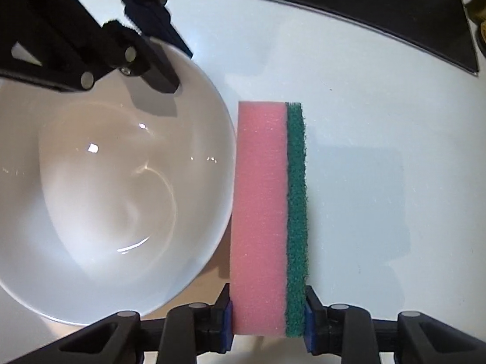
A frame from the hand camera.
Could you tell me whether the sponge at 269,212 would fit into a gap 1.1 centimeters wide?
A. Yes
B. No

B.

